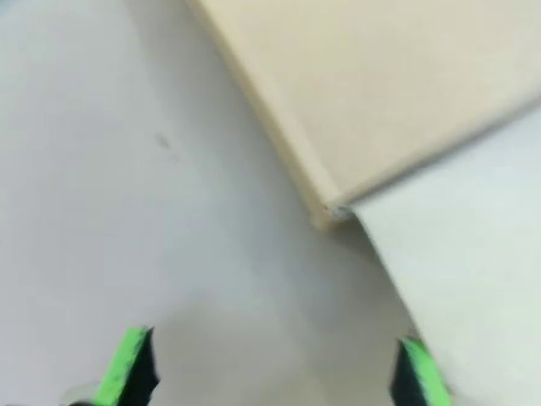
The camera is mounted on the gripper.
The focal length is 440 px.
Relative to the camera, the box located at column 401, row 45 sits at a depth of 140 millimetres.
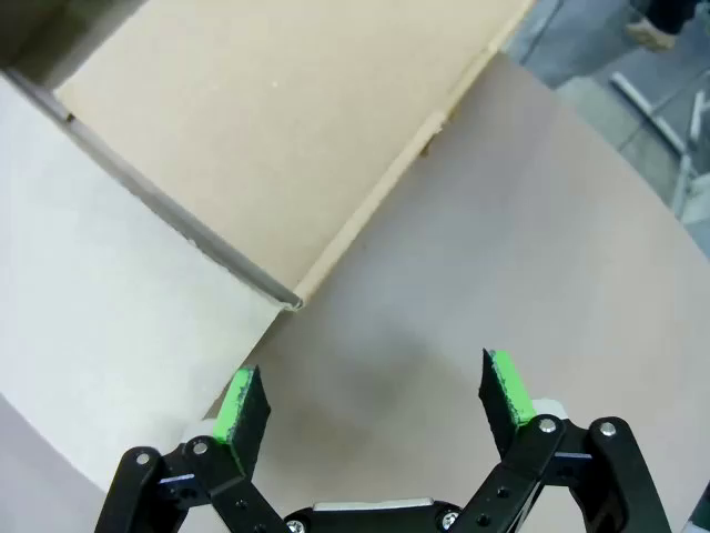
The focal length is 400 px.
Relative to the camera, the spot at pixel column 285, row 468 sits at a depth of 237 millimetres.
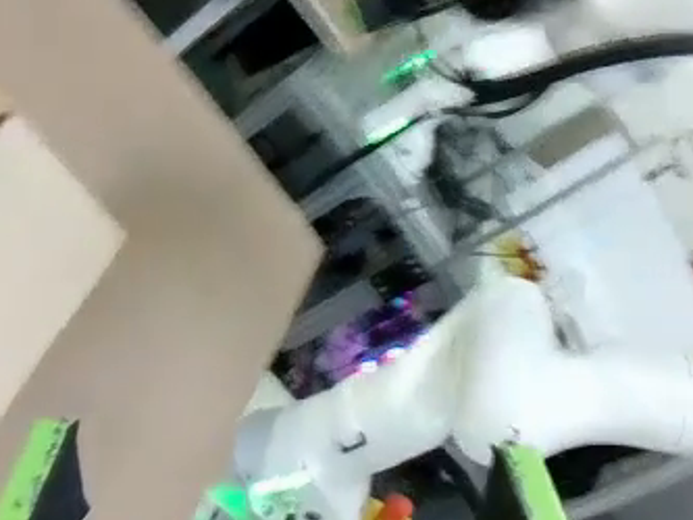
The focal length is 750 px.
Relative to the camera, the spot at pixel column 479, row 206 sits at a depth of 2165 millimetres.
